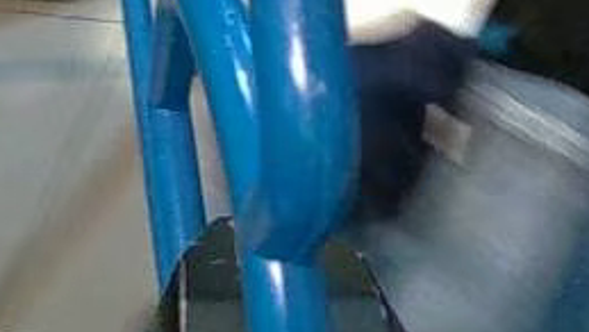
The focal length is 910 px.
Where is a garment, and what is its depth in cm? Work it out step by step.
Position in the image: (476, 249)
Endpoints: (398, 214), (556, 279)
Size in the image = sqrt((556 - 398)^2 + (279 - 214)^2) = 171 px
Physical size: about 4.2 cm
Depth = focal length * physical size / size in the image = 910 * 4.2 / 171 = 22.4 cm
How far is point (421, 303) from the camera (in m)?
0.21
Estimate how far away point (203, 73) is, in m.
0.08
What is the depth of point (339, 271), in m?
0.09
